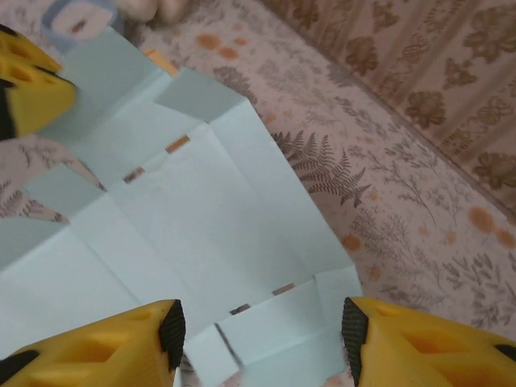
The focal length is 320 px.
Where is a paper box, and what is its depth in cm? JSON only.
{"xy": [203, 219], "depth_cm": 24.6}
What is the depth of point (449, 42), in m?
0.428
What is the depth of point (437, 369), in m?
0.057
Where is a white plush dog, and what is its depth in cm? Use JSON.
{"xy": [167, 12], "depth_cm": 49.5}
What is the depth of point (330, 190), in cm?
42.3
